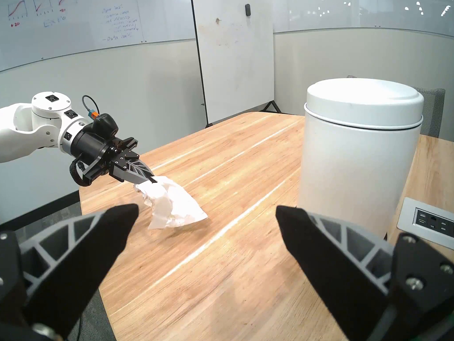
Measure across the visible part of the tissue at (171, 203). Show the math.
Actual span ≈ 10.4 cm
Edge pixels: (161, 175), (179, 226)
Span in pixels = sqrt((179 - 161)^2 + (226 - 175)^2) = 54 px
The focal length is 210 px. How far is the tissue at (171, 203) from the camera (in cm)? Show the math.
Distance = focal length * actual span / span in pixels = 210 * 10.4 / 54 = 40.4 cm
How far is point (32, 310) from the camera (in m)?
0.045
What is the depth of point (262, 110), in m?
3.022
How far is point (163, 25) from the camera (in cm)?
196.6
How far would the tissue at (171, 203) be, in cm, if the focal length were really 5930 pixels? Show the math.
Distance = focal length * actual span / span in pixels = 5930 * 10.4 / 54 = 1142.1 cm
